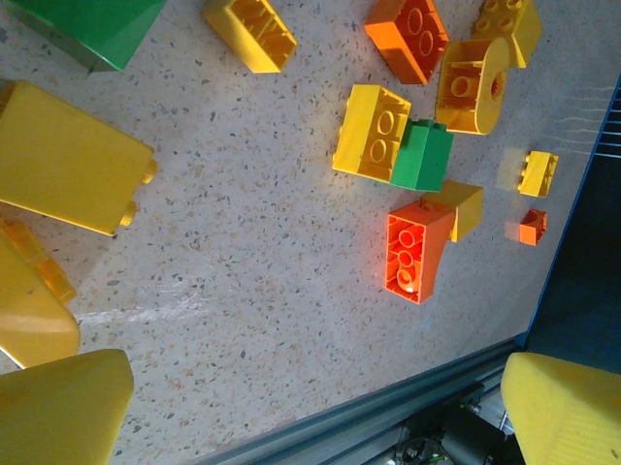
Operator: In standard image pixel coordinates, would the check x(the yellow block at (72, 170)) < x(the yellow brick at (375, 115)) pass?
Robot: yes
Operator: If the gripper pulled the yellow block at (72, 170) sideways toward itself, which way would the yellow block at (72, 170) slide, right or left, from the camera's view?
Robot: right
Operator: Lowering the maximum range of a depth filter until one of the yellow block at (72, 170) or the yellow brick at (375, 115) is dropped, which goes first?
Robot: the yellow brick
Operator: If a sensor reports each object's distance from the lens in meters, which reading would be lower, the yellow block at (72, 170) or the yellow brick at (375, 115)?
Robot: the yellow block
